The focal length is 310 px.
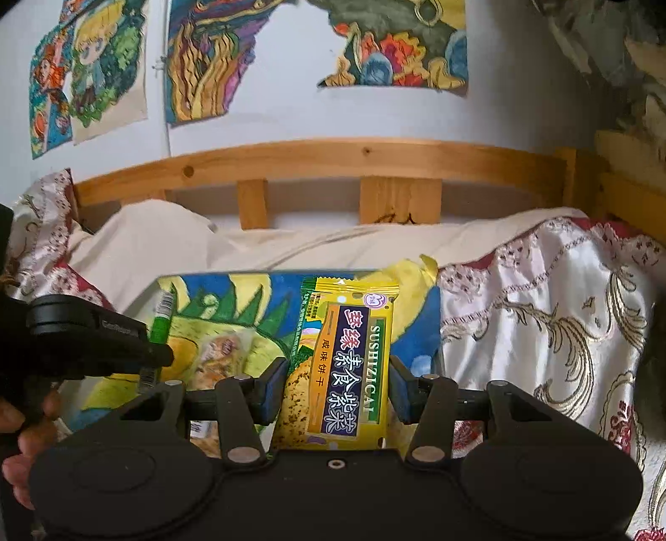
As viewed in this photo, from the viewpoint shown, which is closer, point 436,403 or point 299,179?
point 436,403

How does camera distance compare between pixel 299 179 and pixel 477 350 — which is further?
pixel 299 179

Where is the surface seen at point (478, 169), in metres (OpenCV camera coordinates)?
(0.207, -0.148, 0.402)

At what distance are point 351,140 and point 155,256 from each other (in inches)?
13.07

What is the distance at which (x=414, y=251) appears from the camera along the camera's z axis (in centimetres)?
36.1

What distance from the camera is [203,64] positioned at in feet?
1.439

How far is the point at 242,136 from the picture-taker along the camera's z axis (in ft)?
1.617

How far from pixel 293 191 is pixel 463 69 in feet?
1.129

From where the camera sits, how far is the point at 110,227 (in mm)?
423

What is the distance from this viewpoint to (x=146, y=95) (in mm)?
467

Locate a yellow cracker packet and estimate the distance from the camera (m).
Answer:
(344,360), 0.133 m

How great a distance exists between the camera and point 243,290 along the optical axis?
364mm

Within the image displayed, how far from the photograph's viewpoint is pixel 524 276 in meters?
0.276

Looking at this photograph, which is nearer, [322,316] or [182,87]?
[322,316]

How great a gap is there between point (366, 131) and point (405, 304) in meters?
0.304

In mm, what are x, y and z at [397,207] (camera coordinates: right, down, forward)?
(94, -93, 446)

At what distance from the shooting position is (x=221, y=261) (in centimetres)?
42.5

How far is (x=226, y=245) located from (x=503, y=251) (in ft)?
1.217
